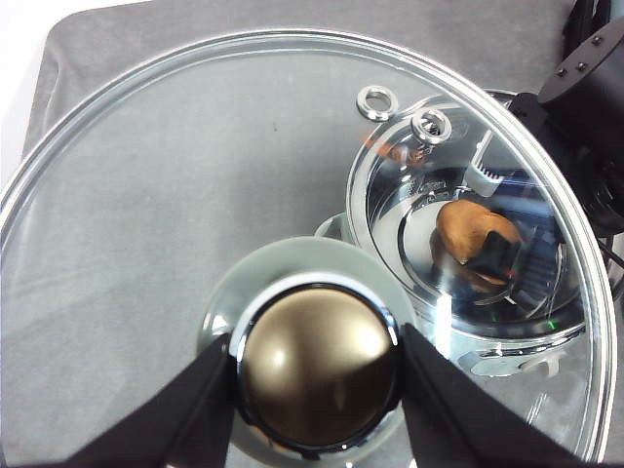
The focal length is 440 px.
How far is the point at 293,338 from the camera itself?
107 millimetres

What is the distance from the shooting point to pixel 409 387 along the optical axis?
0.329ft

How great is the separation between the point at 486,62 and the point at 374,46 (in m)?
0.53

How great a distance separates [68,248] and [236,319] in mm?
518

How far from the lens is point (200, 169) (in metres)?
0.59

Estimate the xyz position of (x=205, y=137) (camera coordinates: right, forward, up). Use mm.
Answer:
(-163, 608, 131)

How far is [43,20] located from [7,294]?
47.2 cm

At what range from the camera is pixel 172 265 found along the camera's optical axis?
0.53 m

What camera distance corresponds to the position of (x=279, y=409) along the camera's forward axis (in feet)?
0.34

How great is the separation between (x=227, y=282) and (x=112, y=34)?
745 mm

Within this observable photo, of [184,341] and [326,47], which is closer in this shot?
[326,47]

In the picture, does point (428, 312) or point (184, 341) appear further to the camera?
point (184, 341)

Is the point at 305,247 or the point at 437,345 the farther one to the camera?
the point at 437,345

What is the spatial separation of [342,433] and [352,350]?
0.02 m

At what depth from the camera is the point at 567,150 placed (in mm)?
270

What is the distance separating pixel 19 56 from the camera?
72.8 centimetres

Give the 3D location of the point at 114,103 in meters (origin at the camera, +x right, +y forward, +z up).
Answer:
(-0.075, 0.160, 0.047)

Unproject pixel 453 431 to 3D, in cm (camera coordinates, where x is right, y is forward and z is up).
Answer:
(2.2, 7.6, -3.4)

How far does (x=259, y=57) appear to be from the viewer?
17.0 centimetres

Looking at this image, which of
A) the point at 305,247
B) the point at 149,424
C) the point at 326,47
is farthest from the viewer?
the point at 326,47

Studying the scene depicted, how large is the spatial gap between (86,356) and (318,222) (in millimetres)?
297

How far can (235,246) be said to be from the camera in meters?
0.53

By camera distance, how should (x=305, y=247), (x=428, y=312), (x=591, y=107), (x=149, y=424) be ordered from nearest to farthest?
1. (x=149, y=424)
2. (x=305, y=247)
3. (x=591, y=107)
4. (x=428, y=312)
